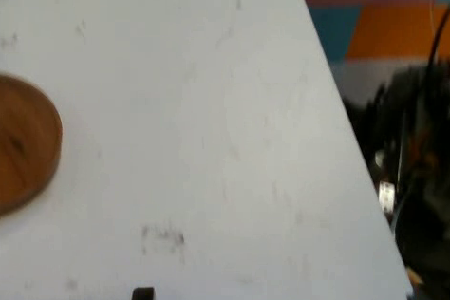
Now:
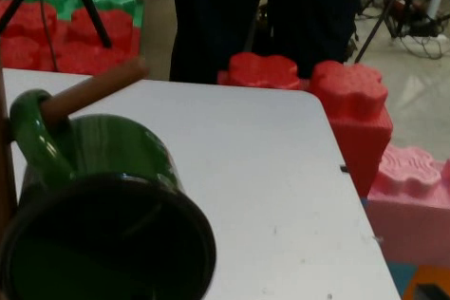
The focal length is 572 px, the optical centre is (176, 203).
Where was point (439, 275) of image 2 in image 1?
[382, 18]
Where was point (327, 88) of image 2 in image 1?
out of view
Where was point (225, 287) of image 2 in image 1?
[144, 13]
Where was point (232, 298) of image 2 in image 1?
[150, 22]
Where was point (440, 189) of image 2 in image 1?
out of view
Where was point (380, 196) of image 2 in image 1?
out of view
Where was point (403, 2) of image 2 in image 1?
out of view
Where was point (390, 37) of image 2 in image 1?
out of view
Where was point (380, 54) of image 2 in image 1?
out of view
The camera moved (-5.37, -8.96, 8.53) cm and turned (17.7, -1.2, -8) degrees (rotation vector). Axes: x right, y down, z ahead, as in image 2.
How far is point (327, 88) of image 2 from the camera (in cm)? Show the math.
Match in image 1: out of view, so can't triangulate
Depth by eye ~ 98.1 cm
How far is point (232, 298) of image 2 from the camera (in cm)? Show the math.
Match in image 1: (150, 22)
Lens distortion: small
Corrected for the turn = (150, 22) rotated by (-17.7, 1.2, 8) degrees = (175, 203)
Shift in y = 203 - 298 = -95 px
Pixels from centre = 203 - 203 = 0 px
Depth = (focal length * move down - pixels from centre * move ahead) / shift = (572 * (-8.96) - 0 * 8.53) / (-95) = (-5125.12 - 0) / (-95) = -5125.12 / (-95) = 53.9 cm
